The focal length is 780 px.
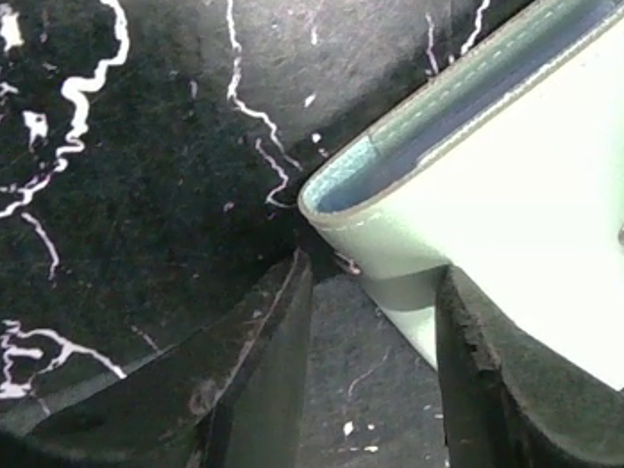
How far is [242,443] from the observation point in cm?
8.2

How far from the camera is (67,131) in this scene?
0.384 ft

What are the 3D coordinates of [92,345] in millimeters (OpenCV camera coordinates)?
(-38, 19, 142)

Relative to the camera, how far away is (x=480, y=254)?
0.472ft

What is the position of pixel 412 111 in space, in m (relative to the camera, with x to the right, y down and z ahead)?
(0.018, -0.022, 0.135)

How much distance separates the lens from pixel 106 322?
0.460 feet

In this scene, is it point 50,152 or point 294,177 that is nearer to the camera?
point 50,152

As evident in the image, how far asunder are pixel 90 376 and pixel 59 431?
0.240ft

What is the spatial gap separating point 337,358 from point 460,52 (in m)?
0.072

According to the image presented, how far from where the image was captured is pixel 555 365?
9.2cm

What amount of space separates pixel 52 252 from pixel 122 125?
0.024 metres

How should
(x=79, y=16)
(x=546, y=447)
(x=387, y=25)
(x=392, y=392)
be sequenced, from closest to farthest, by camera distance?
(x=546, y=447), (x=79, y=16), (x=387, y=25), (x=392, y=392)

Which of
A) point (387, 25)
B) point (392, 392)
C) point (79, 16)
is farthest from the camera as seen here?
point (392, 392)

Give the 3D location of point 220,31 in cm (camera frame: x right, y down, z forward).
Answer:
(-1.4, -3.1, 11.7)

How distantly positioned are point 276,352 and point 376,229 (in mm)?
35

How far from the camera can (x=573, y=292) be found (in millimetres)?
162

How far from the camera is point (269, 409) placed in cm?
10.1

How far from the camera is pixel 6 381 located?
0.139m

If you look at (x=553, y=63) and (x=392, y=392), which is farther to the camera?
(x=392, y=392)

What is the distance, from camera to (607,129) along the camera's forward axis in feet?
0.449

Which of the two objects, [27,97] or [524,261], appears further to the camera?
[524,261]
